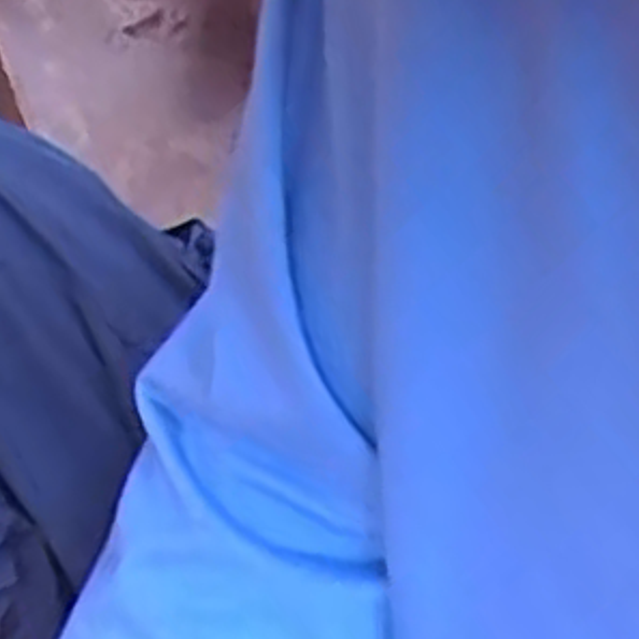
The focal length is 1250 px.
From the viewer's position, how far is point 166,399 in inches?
14.35

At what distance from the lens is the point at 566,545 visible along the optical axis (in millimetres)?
323

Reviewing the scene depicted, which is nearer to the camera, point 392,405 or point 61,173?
point 392,405

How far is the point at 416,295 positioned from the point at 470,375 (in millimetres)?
24

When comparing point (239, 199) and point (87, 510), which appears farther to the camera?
point (87, 510)

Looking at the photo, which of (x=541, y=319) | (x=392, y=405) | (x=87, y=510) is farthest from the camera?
(x=87, y=510)

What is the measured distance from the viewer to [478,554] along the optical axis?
34.1 cm

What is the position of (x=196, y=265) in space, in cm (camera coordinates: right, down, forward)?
(-4.4, -1.9, 44.6)

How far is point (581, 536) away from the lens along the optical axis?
1.044 ft

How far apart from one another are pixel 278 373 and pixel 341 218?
0.048 meters

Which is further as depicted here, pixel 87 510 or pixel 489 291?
pixel 87 510

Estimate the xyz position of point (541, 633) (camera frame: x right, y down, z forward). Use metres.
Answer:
(0.059, 0.084, 0.345)

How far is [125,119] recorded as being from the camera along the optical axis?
94.4cm

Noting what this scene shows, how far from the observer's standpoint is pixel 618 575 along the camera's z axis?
0.318 m

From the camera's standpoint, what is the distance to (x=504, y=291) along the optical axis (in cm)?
29.3

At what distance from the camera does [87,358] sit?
16.28 inches

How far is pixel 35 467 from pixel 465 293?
17.8cm

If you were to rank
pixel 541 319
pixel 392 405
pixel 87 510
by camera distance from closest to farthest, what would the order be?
pixel 541 319
pixel 392 405
pixel 87 510

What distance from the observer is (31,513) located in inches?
16.11

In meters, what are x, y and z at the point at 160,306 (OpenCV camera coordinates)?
(-0.055, -0.004, 0.431)

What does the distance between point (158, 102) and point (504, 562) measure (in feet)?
2.237

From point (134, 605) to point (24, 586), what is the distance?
7.8 centimetres

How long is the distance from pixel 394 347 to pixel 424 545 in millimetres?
67
